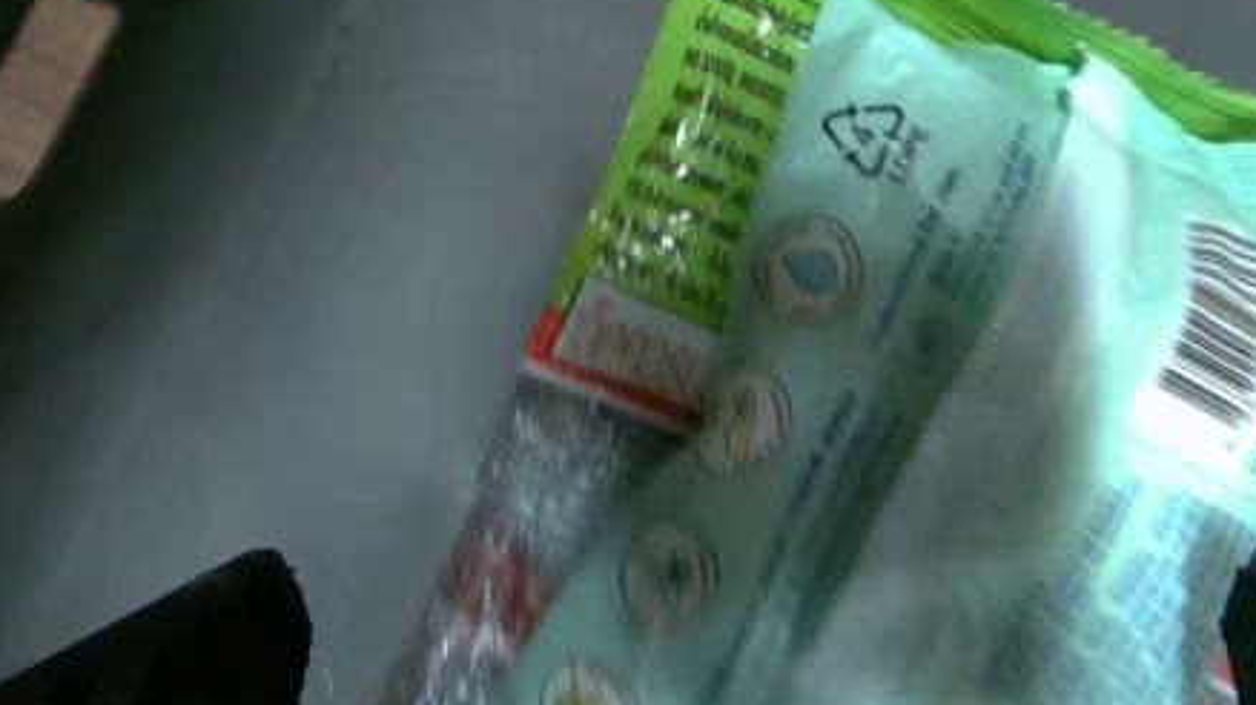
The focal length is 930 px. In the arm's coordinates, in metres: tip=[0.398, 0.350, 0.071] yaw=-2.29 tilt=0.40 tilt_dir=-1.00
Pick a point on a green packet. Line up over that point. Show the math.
Green packet: pixel (626, 336)
Spot straight below the gripper: (748, 546)
Offset right in the picture ≈ -0.014 m
Offset up in the picture ≈ 0.022 m
Picture right, in the arm's axes = (cos(yaw), sin(yaw)) = (cos(-2.29), sin(-2.29)) = (-0.659, -0.752)
Picture up, in the arm's axes = (-sin(yaw), cos(yaw)) = (0.752, -0.659)
Move = offset right · picture right + offset up · picture up = -0.014 · (-0.659, -0.752) + 0.022 · (0.752, -0.659) = (0.026, -0.004) m
Goal = tip + move = (0.398, 0.350) + (0.026, -0.004) = (0.424, 0.346) m
Length of the move = √(0.026² + (-0.004)²) = 0.026 m
Lined up to begin with (within 0.02 m)? 0.026 ≥ 0.02, so no
